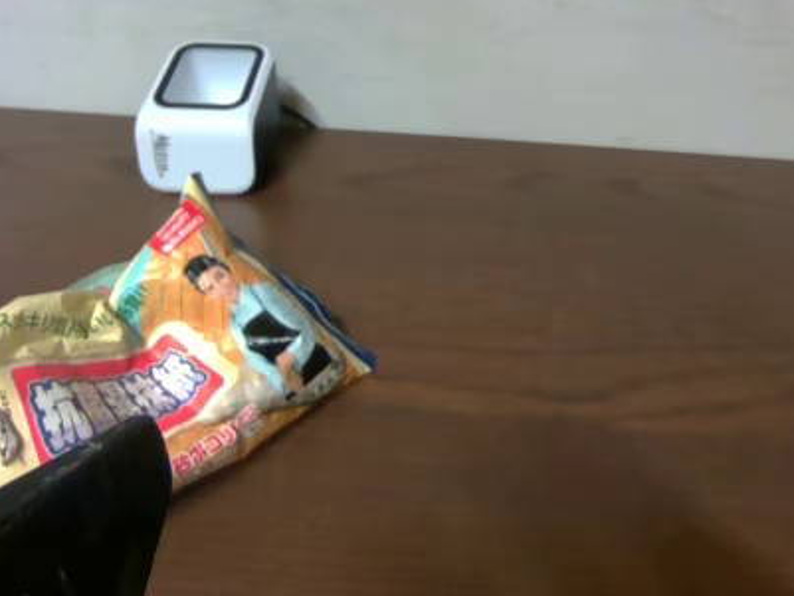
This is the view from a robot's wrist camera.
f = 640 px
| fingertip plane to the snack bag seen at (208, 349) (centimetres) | 16.2 |
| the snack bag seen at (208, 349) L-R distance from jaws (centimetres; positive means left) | +12.1 |
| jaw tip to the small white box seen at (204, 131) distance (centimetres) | 43.4 |
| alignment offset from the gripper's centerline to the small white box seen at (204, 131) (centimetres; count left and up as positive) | +20.4, -5.2 |
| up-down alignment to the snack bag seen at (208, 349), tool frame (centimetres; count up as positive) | -9.0 |
